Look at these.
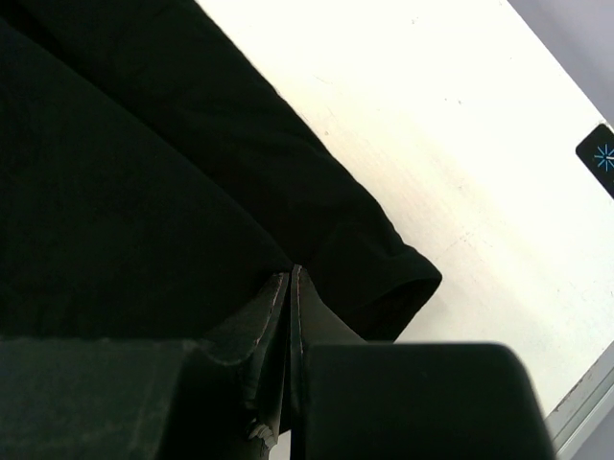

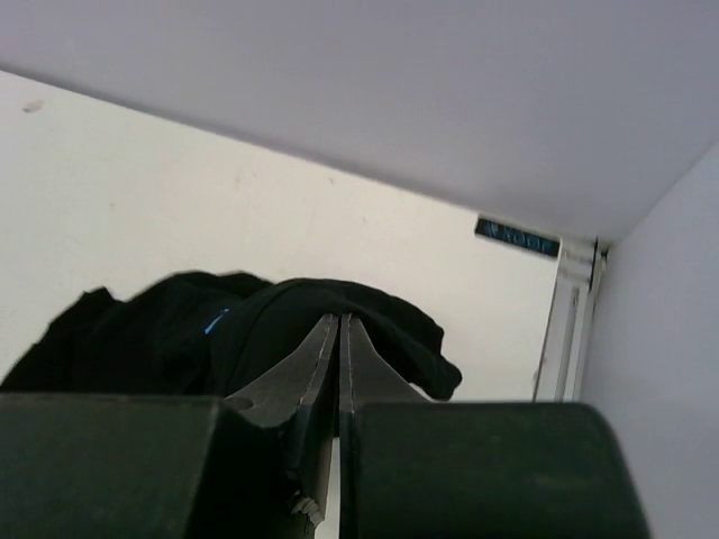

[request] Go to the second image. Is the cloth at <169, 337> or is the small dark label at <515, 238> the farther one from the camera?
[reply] The small dark label.
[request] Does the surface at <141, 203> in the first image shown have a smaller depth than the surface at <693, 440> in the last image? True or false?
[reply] True.
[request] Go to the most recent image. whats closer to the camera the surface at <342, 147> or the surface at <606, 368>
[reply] The surface at <606, 368>.
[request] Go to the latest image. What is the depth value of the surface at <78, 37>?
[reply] 61.6 cm.
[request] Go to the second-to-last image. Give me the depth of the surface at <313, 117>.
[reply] 23.9 cm.
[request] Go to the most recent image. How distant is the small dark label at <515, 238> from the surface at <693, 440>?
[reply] 31.5 cm.
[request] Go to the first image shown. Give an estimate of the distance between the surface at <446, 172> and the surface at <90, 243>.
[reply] 21.7 cm.
